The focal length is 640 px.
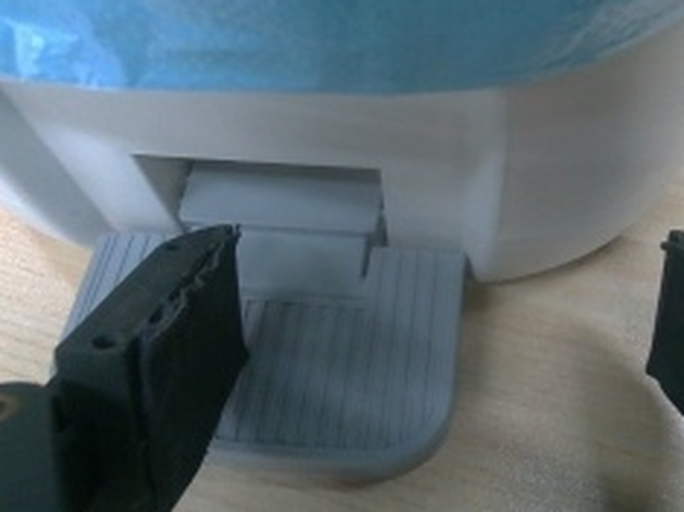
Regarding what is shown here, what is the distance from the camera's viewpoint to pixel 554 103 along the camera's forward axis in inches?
2.96

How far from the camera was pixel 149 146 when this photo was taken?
0.103 meters

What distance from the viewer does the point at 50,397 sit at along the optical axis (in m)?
0.066

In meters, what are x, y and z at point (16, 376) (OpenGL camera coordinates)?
(-0.063, -0.023, -0.129)

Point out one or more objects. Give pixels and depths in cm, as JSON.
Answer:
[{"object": "grey ribbed pedal", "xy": [344, 370], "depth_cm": 11.0}]

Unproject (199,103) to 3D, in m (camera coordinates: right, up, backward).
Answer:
(-0.020, 0.022, -0.089)

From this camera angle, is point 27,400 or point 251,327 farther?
point 251,327

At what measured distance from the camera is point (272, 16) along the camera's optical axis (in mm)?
51

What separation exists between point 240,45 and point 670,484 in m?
0.098

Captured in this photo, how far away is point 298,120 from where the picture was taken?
89mm

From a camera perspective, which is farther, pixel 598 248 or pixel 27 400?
pixel 598 248

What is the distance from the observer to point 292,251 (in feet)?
0.396

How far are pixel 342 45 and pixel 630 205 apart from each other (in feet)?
0.240

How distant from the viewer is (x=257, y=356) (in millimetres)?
107

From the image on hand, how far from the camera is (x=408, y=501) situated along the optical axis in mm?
108

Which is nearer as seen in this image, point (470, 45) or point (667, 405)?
point (470, 45)

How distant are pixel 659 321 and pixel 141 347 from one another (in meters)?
0.069
